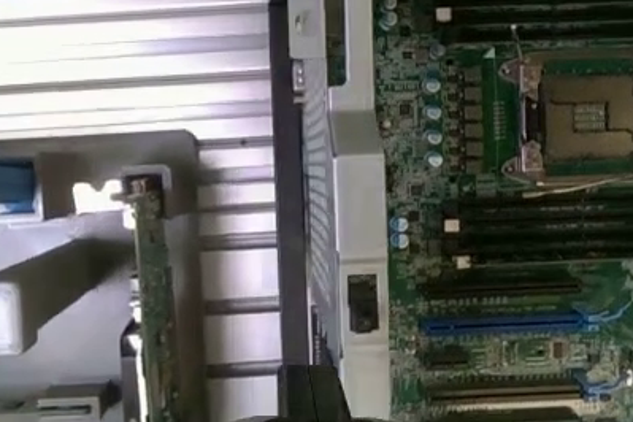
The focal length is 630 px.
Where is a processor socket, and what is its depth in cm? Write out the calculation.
Pixel: (595, 107)
Endpoints: (590, 51), (590, 180)
Size in the image = 180 - 51 = 129 px
Physical size ≈ 7.3 cm
Depth = focal length × physical size / size in the image = 630 × 7.3 / 129 = 35.7 cm
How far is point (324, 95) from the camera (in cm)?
22.4
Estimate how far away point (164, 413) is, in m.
0.322
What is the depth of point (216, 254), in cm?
38.0
